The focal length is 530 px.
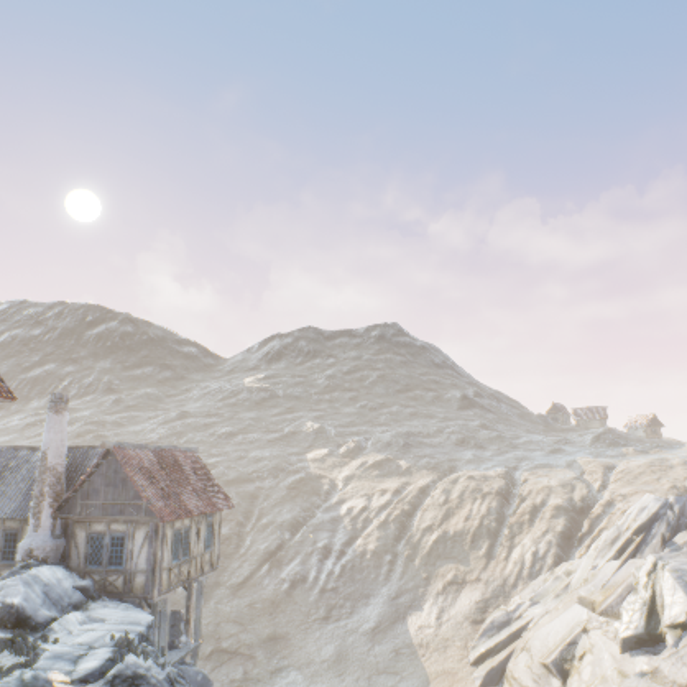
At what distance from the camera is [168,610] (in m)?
21.7

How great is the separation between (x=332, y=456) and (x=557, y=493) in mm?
32673

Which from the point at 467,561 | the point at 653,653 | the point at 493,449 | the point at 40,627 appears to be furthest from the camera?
the point at 493,449

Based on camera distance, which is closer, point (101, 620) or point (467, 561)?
point (101, 620)

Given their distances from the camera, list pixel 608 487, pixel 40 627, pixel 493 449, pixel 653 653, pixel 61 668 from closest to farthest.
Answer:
pixel 61 668
pixel 40 627
pixel 653 653
pixel 608 487
pixel 493 449

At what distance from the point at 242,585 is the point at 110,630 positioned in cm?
3097

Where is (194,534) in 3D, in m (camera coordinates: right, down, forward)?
(-6.72, 8.94, 24.04)

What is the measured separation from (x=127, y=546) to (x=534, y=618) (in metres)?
26.6

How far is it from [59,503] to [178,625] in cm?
823

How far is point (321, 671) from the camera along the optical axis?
34.0 meters

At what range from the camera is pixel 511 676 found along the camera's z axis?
2907 centimetres

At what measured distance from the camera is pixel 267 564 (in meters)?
46.5

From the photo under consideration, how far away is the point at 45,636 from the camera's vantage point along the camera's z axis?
50.2 feet

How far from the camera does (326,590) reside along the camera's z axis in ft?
140

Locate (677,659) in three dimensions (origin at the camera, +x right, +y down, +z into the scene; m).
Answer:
(14.47, 13.75, 20.69)

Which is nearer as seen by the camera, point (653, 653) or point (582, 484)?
point (653, 653)

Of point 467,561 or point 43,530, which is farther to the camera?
point 467,561

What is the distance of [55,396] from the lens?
22848 mm

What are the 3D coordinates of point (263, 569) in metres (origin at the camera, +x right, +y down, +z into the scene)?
(-6.97, 20.47, 46.16)

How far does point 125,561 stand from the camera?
2096 cm

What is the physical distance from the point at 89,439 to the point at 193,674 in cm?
6447

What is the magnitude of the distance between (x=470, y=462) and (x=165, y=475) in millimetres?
52383

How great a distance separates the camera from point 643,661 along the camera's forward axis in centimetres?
2256
